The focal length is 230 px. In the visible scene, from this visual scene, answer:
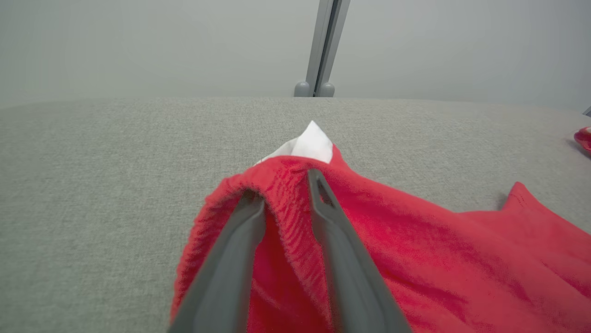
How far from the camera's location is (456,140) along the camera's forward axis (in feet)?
0.861

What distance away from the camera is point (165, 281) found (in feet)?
0.425

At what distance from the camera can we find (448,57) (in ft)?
1.924

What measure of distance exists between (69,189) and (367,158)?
0.251 meters

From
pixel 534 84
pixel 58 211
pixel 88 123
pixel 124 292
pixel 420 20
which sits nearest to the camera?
pixel 124 292

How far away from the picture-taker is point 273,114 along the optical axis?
26.8 centimetres

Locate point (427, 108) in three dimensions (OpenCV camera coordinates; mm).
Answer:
(192, -73, 323)

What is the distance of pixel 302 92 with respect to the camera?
0.606 meters

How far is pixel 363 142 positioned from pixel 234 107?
15.6 centimetres

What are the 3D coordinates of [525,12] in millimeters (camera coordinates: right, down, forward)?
(571, -364, 519)

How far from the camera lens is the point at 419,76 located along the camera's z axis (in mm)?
620

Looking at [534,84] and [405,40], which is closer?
[405,40]

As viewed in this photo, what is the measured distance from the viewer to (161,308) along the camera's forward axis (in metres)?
0.121

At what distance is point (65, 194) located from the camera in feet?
0.539

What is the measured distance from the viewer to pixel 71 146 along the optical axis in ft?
0.664

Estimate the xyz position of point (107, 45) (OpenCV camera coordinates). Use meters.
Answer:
(-0.402, -0.247, 0.470)

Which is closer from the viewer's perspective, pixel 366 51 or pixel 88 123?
pixel 88 123

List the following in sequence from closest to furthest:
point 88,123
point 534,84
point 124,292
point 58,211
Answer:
point 124,292 < point 58,211 < point 88,123 < point 534,84

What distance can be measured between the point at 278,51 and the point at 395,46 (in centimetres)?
29.0

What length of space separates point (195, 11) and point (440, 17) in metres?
0.545

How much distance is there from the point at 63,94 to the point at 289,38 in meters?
0.569

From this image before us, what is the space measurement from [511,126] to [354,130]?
0.248 m

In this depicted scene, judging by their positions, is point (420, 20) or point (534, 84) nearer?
point (420, 20)
